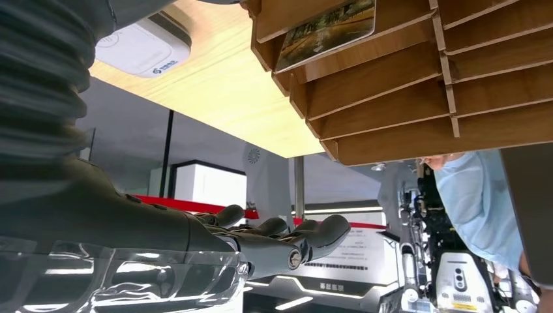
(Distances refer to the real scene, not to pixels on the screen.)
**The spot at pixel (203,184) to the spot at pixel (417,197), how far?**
2708 mm or so.

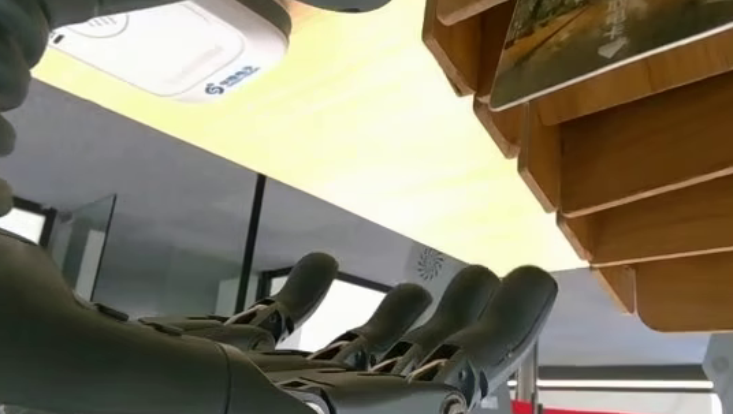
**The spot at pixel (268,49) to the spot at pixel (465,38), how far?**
136 mm or so.

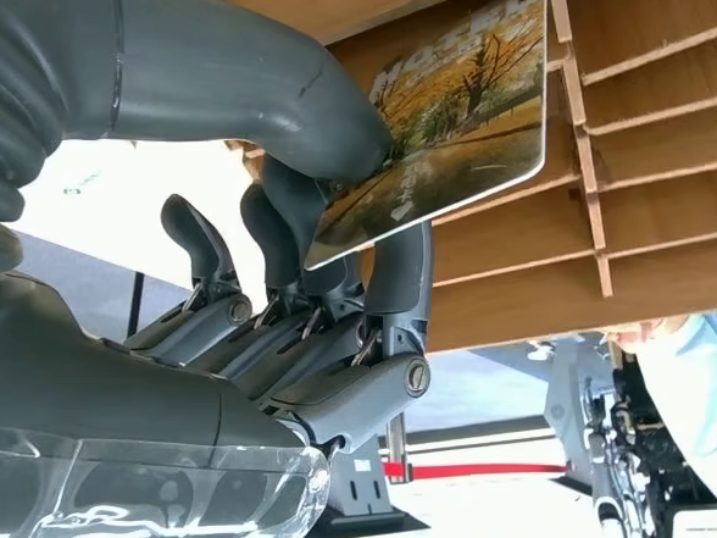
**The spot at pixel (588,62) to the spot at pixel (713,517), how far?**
1939 mm or so.

